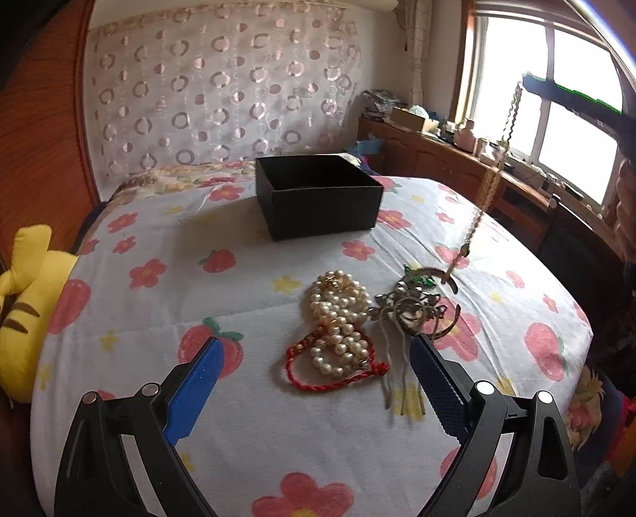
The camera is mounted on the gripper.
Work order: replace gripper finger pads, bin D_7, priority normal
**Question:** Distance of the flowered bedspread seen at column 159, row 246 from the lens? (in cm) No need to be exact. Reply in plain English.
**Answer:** The depth is 24 cm.

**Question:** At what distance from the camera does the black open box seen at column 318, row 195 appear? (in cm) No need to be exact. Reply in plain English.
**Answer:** Depth: 24 cm.

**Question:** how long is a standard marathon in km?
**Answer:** About 42.2 km

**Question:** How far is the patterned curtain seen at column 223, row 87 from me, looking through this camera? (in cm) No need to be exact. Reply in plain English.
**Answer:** I'd estimate 141 cm.

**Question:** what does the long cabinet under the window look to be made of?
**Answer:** Brown wood

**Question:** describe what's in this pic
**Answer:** A robot gripper faces a pile of jewelry and an open black box on a cloth printed with strawberries and flowers, with a window and wooden furniture behind.

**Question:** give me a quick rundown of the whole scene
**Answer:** It's an indoor room with a strawberry-print cloth spread across the middle, holding a heap of jewelry and an empty black box. A bright window sits above a cluttered wooden cabinet on the right, and a patterned hanging covers the back wall. A yellow plush toy is on the left and gripper jaws show at the bottom.

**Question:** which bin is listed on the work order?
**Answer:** D_7

